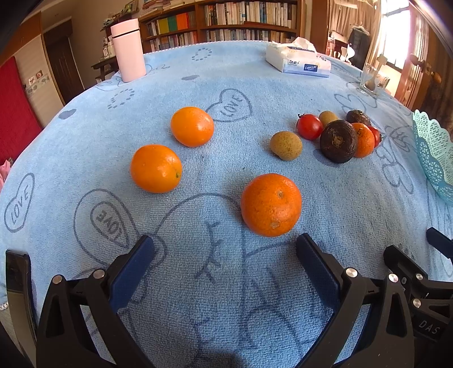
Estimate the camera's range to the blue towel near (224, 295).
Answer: 8.7 centimetres
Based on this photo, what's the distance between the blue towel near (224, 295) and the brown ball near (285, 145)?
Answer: 11.8 centimetres
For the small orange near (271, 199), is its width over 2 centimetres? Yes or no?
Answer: Yes
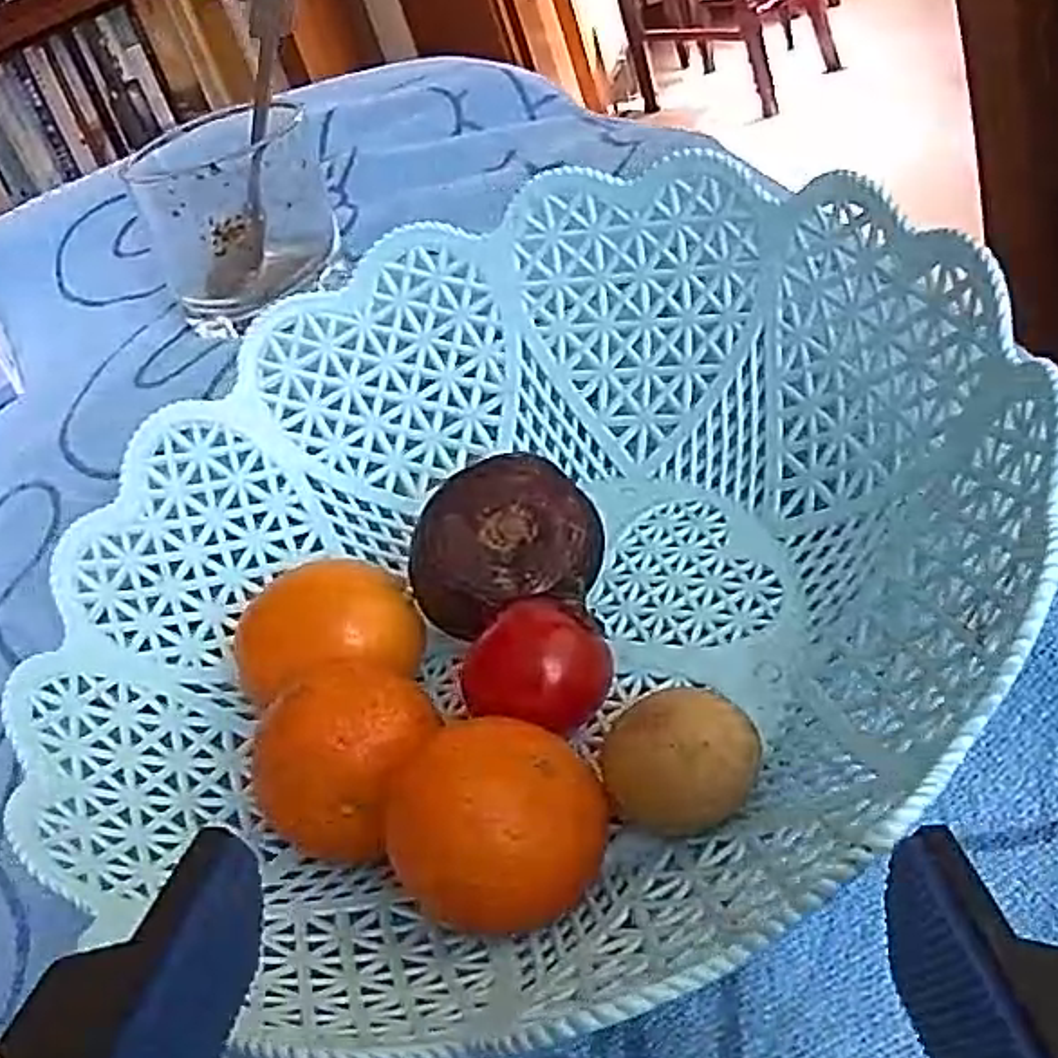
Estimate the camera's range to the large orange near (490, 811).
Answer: 17.7 centimetres
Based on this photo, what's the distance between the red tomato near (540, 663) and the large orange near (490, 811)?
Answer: 3.6 centimetres
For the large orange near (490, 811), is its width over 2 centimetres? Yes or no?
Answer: Yes
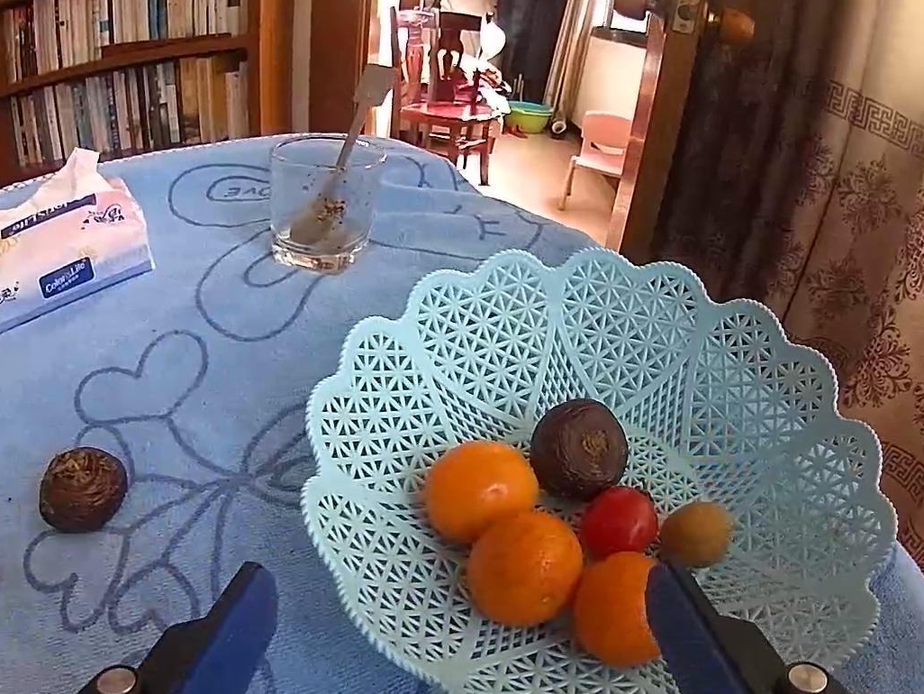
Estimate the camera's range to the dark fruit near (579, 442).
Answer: 20.6 centimetres
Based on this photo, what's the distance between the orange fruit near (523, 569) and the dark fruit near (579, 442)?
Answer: 6.1 centimetres
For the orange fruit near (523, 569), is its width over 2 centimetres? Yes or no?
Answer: Yes
